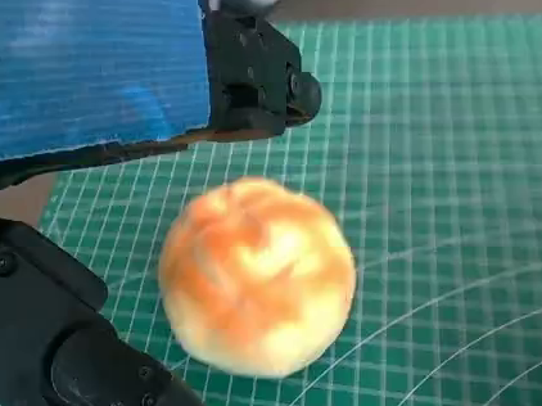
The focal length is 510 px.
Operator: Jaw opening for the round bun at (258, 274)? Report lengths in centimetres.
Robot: 7.3
